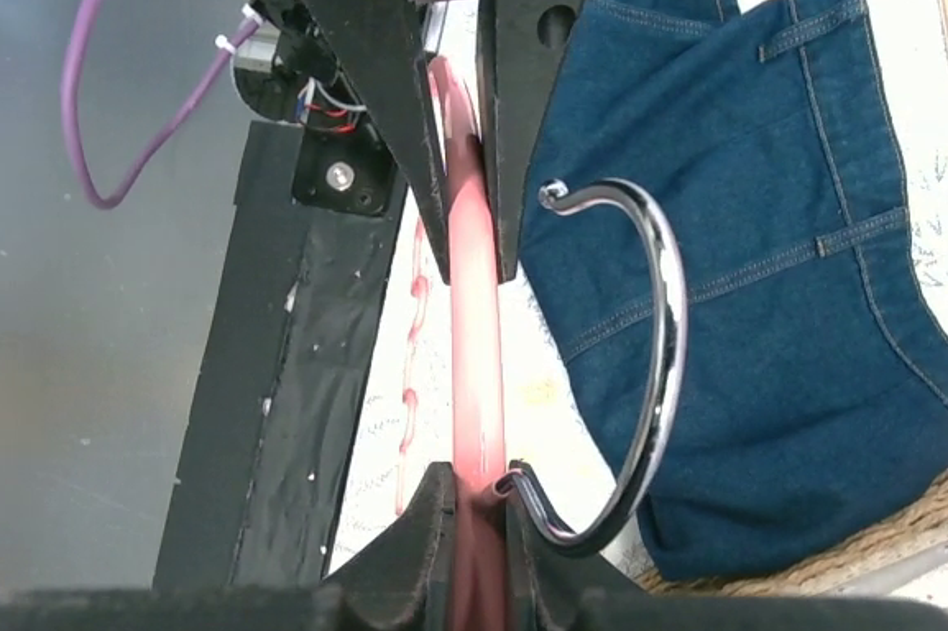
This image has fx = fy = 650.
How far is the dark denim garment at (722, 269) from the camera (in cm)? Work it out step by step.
Actual size ≈ 23.6 cm
Edge pixels: (549, 326), (907, 210)
Size in pixels = sqrt((907 - 549)^2 + (326 - 210)^2) = 376 px
Depth = focal length * actual size / size in pixels = 650 * 23.6 / 376 = 40.8 cm
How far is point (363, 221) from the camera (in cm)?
46.1
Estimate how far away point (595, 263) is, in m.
0.409
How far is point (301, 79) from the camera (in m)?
0.464
